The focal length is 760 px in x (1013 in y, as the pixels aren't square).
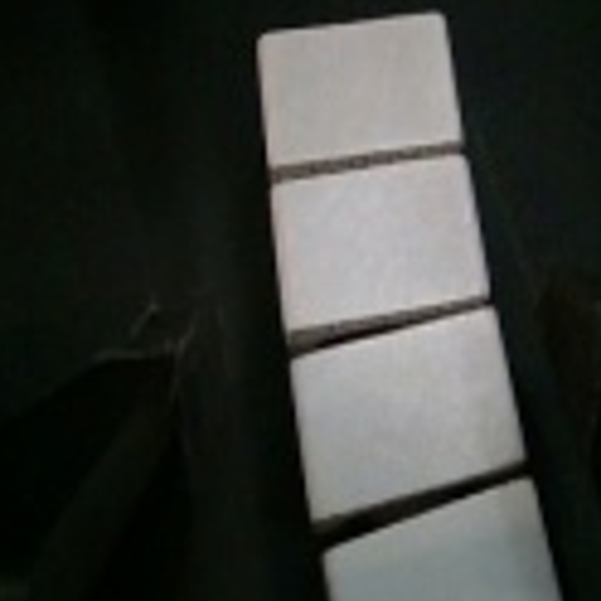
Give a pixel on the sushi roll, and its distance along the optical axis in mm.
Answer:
[399, 365], 127 mm

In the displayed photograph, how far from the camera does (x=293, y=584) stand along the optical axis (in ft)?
0.497

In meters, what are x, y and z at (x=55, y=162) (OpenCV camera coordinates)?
(-0.055, -0.024, 0.174)

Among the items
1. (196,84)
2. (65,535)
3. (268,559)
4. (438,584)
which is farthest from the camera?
(196,84)

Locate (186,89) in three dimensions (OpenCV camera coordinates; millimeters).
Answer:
(-26, -37, 177)

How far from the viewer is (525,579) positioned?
12.1 cm

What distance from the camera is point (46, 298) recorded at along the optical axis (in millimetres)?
166

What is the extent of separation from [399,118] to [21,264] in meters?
0.087

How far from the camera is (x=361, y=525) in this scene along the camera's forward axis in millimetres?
123

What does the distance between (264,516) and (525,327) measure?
0.204 ft

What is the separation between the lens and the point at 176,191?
0.562ft

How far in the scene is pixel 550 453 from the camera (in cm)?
15.5

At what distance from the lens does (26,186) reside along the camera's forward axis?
0.566ft

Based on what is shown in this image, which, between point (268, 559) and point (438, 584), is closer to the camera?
point (438, 584)

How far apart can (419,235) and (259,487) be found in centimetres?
5.2

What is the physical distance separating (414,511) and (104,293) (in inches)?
3.10

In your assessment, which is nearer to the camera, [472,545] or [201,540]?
[472,545]

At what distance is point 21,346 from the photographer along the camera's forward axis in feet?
0.539
